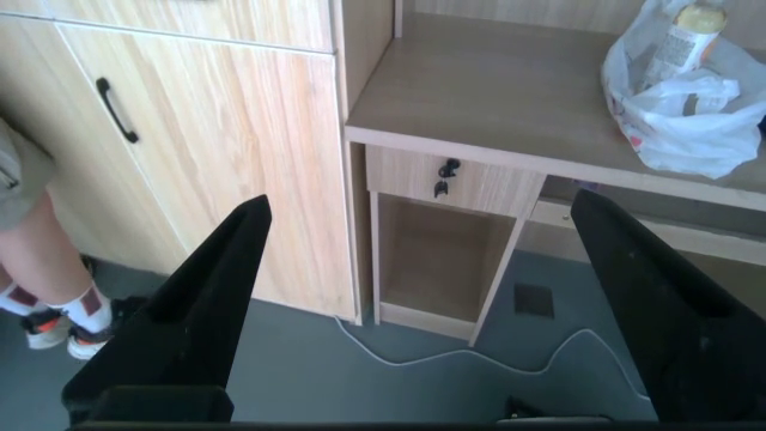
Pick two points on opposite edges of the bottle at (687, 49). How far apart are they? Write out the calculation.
Real size ≈ 6.2 cm
Opposite edges: (665, 36), (703, 59)
Apparent size = sqrt((703 - 665)^2 + (59 - 36)^2) = 44 px
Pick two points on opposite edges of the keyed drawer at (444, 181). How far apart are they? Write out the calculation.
Real size ≈ 25.9 cm
Opposite edges: (368, 169), (528, 194)
Apparent size = sqrt((528 - 368)^2 + (194 - 169)^2) = 162 px
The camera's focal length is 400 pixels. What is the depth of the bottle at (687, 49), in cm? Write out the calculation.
Depth = focal length * real size / apparent size = 400 * 6.2 / 44 = 56.4 cm
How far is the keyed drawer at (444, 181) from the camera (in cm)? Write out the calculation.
Depth = focal length * real size / apparent size = 400 * 25.9 / 162 = 64.0 cm
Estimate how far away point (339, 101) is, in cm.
57.2
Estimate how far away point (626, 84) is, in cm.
57.3
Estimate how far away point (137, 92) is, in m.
0.636
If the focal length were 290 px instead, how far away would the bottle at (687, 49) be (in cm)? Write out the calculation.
Depth = focal length * real size / apparent size = 290 * 6.2 / 44 = 40.9 cm
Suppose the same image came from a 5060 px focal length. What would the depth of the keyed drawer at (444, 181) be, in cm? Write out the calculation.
Depth = focal length * real size / apparent size = 5060 * 25.9 / 162 = 809.0 cm
